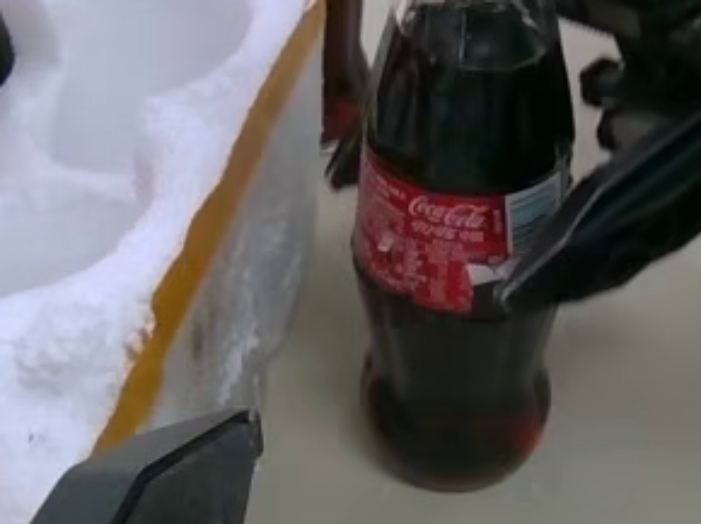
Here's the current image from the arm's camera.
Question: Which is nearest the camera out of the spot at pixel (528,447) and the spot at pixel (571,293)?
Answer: The spot at pixel (571,293)

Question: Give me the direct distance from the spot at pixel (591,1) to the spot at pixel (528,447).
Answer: 123 mm

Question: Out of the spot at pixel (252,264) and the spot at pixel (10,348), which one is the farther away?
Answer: The spot at pixel (252,264)

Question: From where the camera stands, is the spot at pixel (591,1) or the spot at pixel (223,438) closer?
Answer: The spot at pixel (223,438)

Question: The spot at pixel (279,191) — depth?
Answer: 279 mm

